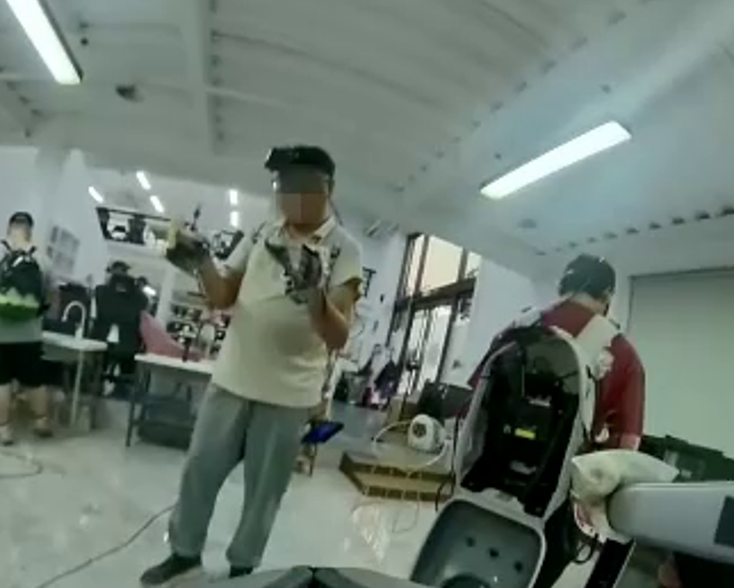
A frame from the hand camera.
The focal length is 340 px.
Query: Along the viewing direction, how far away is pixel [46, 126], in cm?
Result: Around 248.3 cm.
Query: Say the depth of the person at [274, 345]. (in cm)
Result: About 108.5 cm from the camera.
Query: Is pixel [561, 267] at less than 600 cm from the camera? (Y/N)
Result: Y
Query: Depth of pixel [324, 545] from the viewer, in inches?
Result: 60.0 in or so.
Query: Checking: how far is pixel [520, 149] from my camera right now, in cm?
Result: Close to 254.2 cm.
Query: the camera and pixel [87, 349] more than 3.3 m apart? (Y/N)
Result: N
